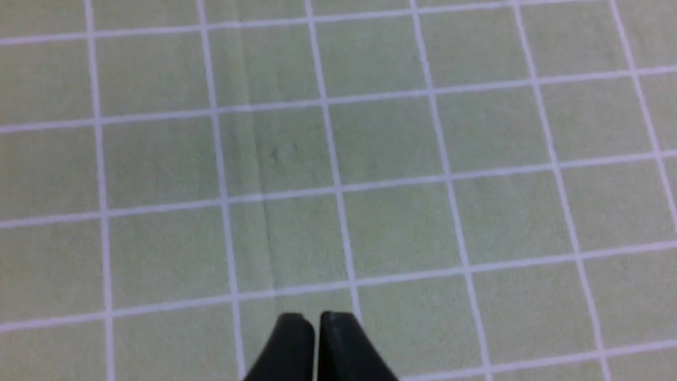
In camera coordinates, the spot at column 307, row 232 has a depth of 26.5 cm.
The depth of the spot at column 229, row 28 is 28.5 cm.
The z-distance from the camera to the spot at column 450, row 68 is 29.7 cm.
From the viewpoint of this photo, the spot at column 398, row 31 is 29.8 cm away.
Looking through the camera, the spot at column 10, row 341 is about 23.6 cm away.
